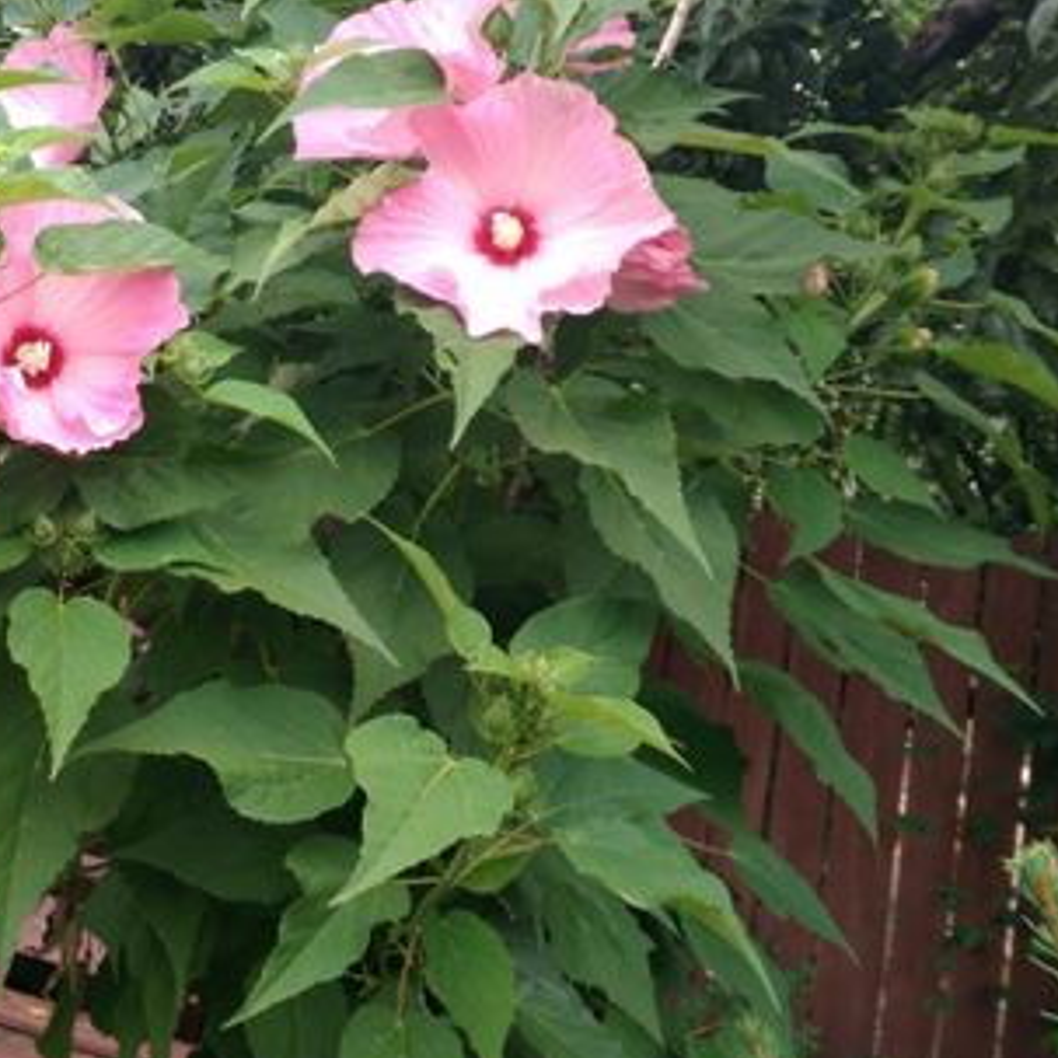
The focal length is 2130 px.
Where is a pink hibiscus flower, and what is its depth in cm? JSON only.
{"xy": [515, 207], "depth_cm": 113.5}
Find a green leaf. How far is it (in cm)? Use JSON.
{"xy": [19, 801], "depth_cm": 107.8}
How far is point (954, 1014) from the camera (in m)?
2.721
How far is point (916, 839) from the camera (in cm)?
275.9
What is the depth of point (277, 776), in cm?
106.5
